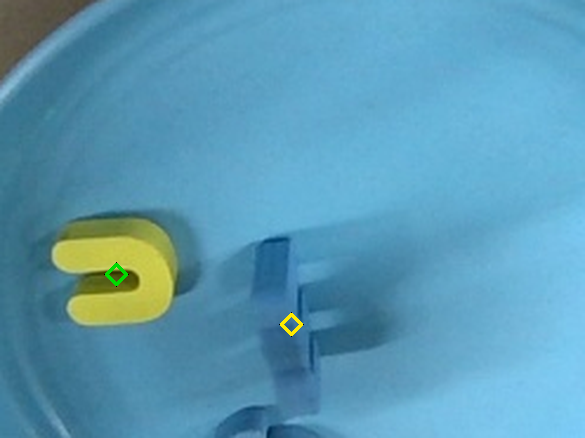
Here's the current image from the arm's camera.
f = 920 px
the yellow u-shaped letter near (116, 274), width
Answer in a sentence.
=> My estimate is 1.0 in.
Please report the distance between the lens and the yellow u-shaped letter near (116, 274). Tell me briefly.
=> Maybe 7.8 in.
